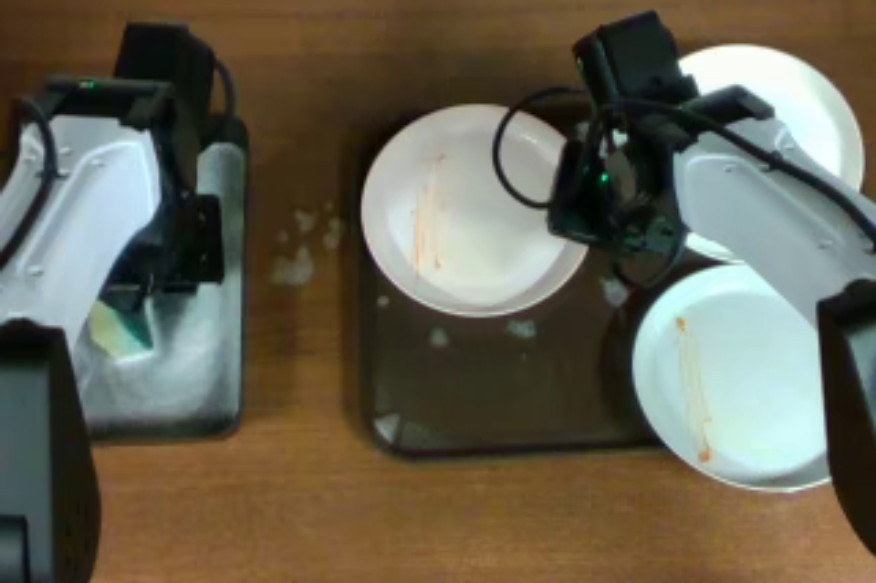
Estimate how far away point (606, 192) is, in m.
0.844
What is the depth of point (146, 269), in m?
0.815
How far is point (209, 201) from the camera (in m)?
0.863
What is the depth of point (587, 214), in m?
0.879
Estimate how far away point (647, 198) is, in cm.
72.9
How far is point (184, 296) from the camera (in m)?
0.858
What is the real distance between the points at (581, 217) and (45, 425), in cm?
47.0
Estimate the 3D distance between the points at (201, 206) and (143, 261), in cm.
7.4
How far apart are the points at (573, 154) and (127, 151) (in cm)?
35.2
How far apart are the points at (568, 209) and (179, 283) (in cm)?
27.2
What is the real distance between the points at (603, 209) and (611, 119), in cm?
8.2
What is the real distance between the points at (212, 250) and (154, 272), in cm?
4.5
